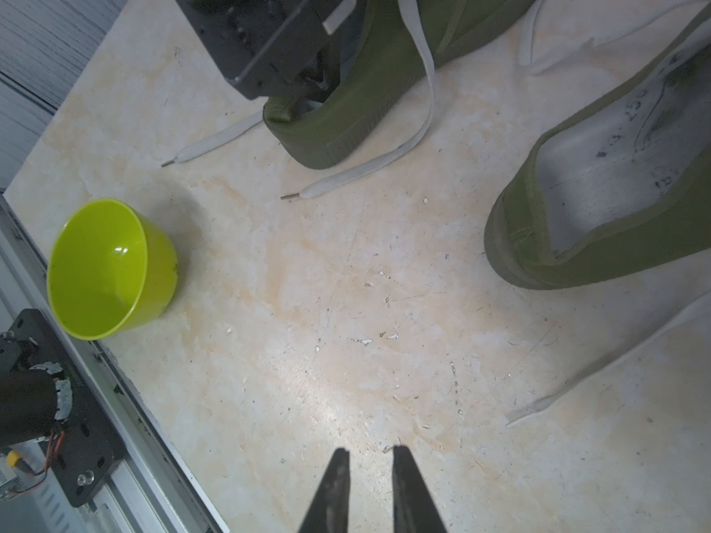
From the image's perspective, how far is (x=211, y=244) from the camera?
0.970 feet

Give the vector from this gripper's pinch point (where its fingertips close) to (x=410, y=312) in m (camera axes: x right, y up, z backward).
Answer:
(0.037, 0.021, -0.135)

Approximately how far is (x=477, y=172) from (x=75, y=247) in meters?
0.356

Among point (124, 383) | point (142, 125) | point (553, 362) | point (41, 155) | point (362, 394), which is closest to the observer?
point (553, 362)

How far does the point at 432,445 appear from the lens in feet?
0.686

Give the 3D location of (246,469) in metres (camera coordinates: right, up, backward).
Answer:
(-0.092, -0.161, -0.253)

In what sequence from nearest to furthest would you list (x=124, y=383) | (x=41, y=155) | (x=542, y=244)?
(x=542, y=244), (x=124, y=383), (x=41, y=155)

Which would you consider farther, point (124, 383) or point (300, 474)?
point (124, 383)

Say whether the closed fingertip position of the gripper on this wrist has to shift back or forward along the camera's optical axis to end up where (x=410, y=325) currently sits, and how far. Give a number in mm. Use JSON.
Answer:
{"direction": "forward", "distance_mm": 133}

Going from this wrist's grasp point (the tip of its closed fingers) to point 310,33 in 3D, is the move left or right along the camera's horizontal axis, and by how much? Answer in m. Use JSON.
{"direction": "left", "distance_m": 0.026}

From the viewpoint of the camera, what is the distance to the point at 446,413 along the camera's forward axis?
0.686ft

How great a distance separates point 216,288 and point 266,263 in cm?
5.6

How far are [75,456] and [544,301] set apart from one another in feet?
1.410

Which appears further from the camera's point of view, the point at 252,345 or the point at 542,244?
the point at 252,345

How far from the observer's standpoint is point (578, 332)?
19.0cm

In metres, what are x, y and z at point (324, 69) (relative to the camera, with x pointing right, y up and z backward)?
(-0.019, 0.115, -0.195)

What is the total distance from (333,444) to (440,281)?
146 millimetres

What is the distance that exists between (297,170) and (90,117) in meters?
0.285

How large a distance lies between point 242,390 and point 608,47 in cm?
37.6

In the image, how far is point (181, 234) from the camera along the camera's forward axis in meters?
0.309

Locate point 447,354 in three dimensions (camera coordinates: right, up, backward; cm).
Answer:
(6.8, -6.1, -21.4)

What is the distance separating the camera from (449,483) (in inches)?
7.95

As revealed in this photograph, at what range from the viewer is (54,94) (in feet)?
1.399

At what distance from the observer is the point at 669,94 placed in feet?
0.527

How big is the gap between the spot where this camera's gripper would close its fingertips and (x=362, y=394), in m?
0.143

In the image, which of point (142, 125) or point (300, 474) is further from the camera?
point (142, 125)

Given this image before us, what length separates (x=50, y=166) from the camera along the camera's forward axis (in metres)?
0.385
